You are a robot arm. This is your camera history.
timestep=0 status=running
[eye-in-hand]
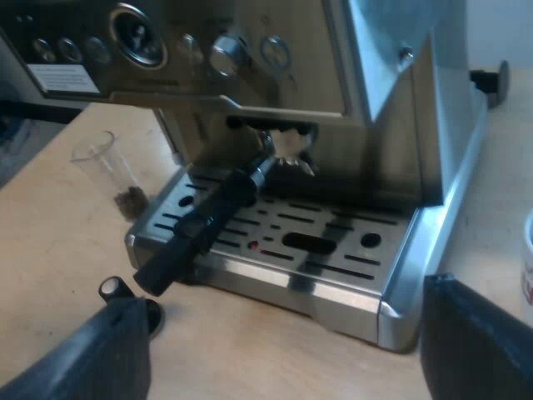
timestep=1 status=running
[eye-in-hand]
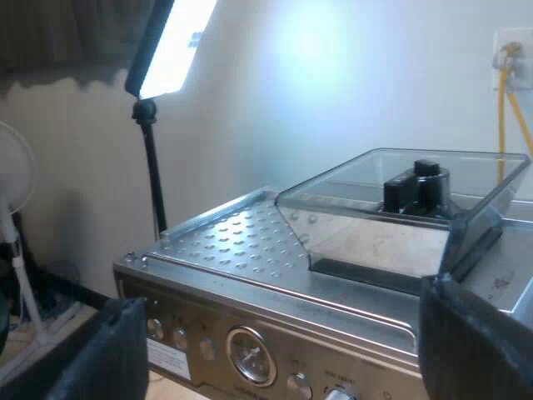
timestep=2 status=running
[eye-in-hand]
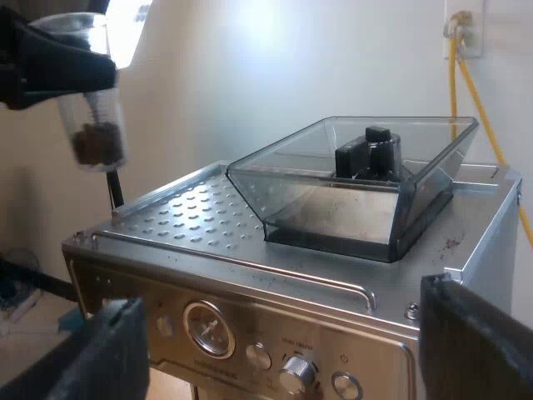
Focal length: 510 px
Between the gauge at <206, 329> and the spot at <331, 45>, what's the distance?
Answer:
Roughly 37.1 inches
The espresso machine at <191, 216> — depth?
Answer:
Roughly 17.0 inches
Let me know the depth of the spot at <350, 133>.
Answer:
Roughly 17.6 inches
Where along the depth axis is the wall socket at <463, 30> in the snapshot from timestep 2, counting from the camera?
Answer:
Roughly 39.3 inches
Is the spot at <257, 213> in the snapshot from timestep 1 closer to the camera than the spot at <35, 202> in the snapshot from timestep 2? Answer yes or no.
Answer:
Yes
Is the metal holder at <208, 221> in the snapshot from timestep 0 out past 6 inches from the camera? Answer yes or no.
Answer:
Yes
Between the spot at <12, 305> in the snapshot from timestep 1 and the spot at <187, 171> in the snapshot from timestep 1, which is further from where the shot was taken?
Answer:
The spot at <12, 305> in the snapshot from timestep 1
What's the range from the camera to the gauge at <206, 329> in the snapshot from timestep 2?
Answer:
Roughly 13.6 inches
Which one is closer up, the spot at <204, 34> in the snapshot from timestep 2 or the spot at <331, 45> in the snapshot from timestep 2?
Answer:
The spot at <331, 45> in the snapshot from timestep 2
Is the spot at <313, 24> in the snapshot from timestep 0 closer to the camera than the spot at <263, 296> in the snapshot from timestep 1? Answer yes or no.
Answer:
Yes
